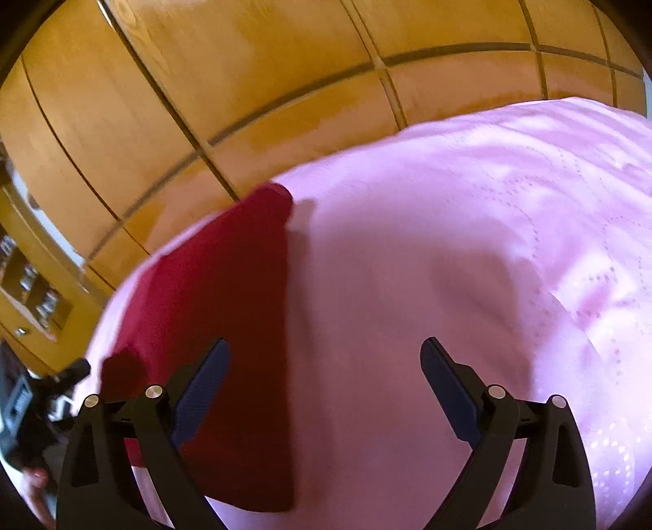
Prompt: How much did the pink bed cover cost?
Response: I can't tell what the bed cover cost from this photo.

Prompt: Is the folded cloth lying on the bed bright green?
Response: No, the cloth lying on the bed is dark red.

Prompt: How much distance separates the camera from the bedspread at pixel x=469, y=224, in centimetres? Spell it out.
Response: nineteen centimetres

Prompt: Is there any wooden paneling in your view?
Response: Yes, there is.

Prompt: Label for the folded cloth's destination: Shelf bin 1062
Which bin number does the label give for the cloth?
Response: The label gives shelf bin 1062.

